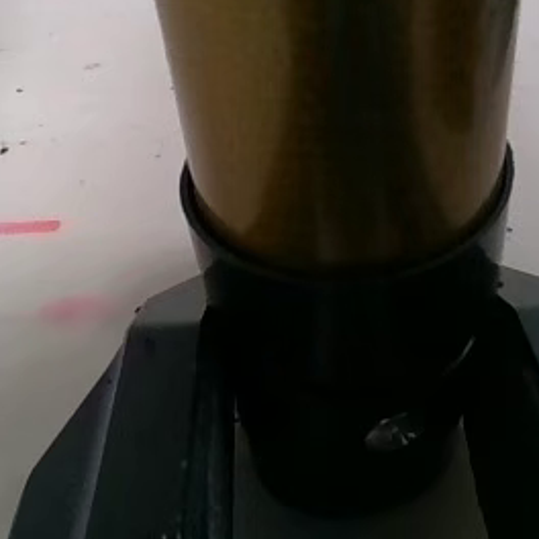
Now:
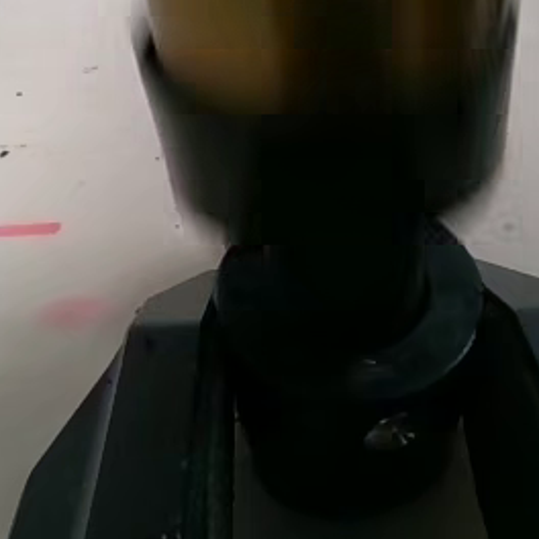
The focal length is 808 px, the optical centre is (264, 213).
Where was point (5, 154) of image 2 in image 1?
[5, 150]
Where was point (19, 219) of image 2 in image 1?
[18, 216]
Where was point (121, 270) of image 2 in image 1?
[121, 269]
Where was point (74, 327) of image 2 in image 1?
[73, 326]
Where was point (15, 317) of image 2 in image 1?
[14, 315]
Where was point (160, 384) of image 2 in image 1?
on the gripper
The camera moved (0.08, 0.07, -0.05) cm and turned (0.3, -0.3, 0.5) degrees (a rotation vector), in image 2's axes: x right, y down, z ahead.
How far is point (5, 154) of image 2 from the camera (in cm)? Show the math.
Same point in image 1: (5, 150)
Lens distortion: small
Without the rotation = (5, 150) rotated by (-0.3, 0.3, -0.5) degrees = (9, 157)
Shift in x = 9 − 5 = 4 px, too small to triangulate
Depth ≈ 13.9 cm
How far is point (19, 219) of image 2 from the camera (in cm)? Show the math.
Same point in image 1: (18, 216)
Lens distortion: small
Without the rotation = (18, 216) rotated by (-0.3, 0.3, -0.5) degrees = (23, 222)
Shift in x = 23 − 19 = 4 px, too small to triangulate
Depth ≈ 12.8 cm
